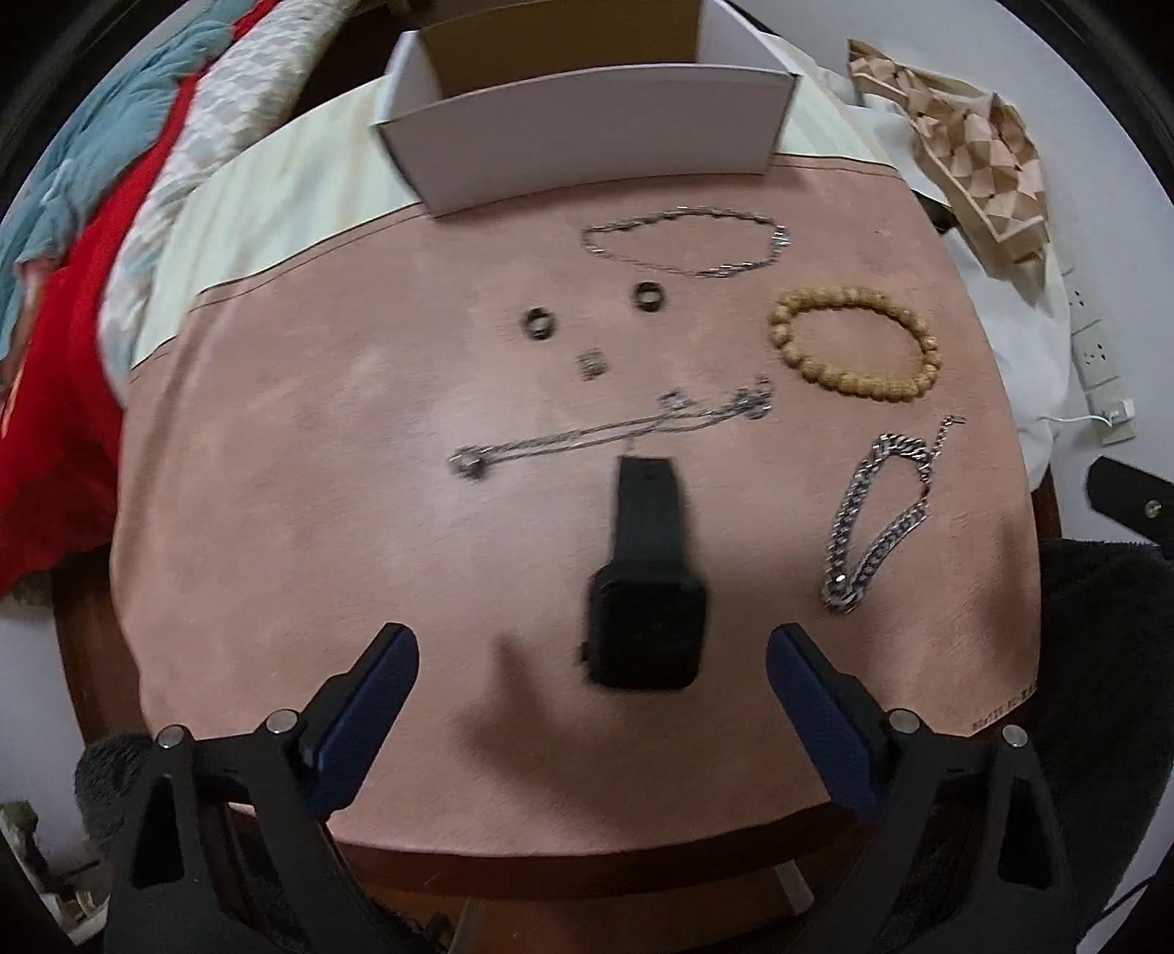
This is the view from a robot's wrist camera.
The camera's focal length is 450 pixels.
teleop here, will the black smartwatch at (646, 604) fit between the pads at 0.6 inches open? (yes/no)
No

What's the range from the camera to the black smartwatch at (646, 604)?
11.4 centimeters

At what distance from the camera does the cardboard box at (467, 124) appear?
13.2 centimeters

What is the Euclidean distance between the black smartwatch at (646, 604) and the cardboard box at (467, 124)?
19.3 centimeters

